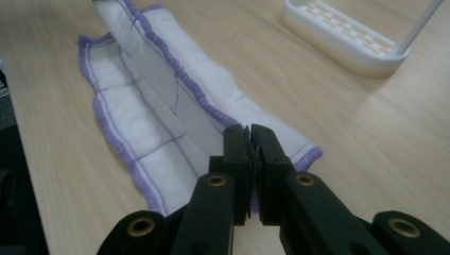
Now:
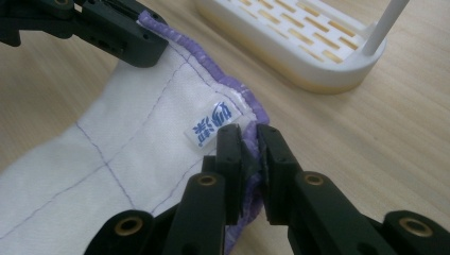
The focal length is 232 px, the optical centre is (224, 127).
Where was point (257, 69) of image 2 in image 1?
[324, 59]
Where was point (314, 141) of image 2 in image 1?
[363, 100]
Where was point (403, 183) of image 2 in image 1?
[420, 127]
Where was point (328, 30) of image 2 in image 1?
[372, 43]
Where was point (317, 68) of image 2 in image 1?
[369, 56]
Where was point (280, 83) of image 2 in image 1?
[340, 68]
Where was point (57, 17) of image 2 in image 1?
moved
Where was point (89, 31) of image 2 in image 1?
moved
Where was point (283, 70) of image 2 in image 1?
[343, 60]
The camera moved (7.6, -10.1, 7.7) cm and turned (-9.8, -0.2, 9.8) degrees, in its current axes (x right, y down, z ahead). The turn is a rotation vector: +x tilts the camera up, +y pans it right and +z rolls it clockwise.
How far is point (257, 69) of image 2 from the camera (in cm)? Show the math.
Same point in image 1: (324, 59)
Lens distortion: small
Without the rotation = (324, 59) rotated by (9.8, 0.2, -9.8) degrees = (315, -5)
Parallax in y = -5 − 69 = -74 px
Pixels from centre = -5 − 127 = -132 px
Depth = (focal length × move down − pixels from centre × move ahead) ÷ parallax = (232 × (-10.1) − (-132) × 7.7) ÷ (-74) = (-2343.2 − (-1016.4)) ÷ (-74) = -1326.8 ÷ (-74) = 17.9 cm
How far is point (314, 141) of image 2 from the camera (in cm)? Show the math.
Same point in image 1: (363, 100)
Lens distortion: small
Without the rotation = (363, 100) rotated by (9.8, 0.2, -9.8) degrees = (360, 34)
Parallax in y = 34 − 141 = -107 px
Pixels from centre = 34 − 127 = -93 px
Depth = (focal length × move down − pixels from centre × move ahead) ÷ parallax = (232 × (-10.1) − (-93) × 7.7) ÷ (-107) = (-2343.2 − (-716.1)) ÷ (-107) = -1627.1 ÷ (-107) = 15.2 cm
